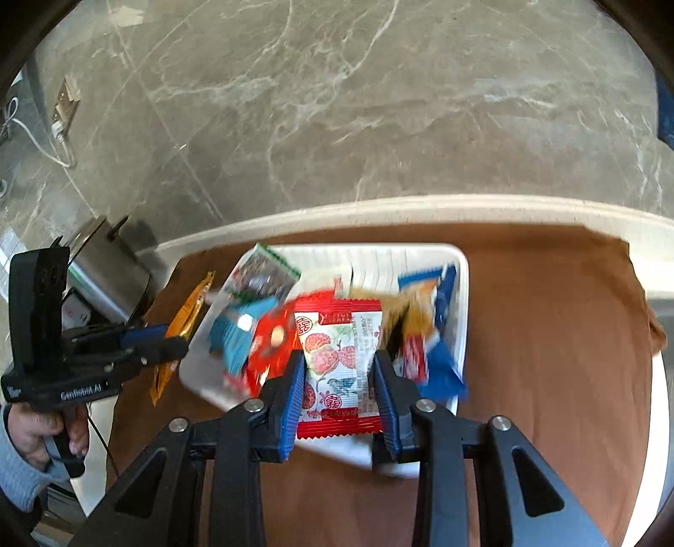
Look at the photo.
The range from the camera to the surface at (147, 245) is 478 millimetres.
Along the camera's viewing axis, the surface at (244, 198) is 317 millimetres out.
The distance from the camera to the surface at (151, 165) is 291 millimetres.
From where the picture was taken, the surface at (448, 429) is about 62 millimetres away.
